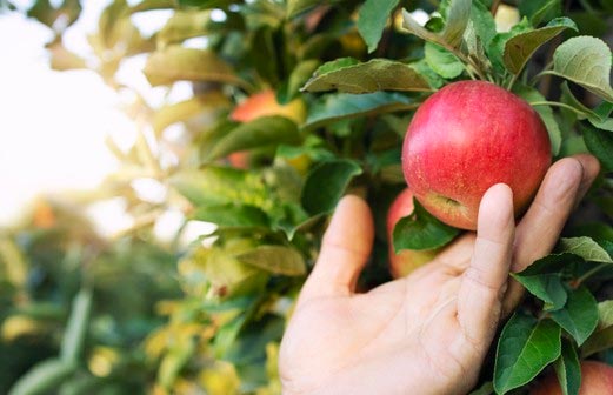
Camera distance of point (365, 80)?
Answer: Approximately 526mm
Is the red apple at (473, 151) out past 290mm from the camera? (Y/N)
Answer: Y
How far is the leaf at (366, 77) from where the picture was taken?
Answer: Approximately 524mm
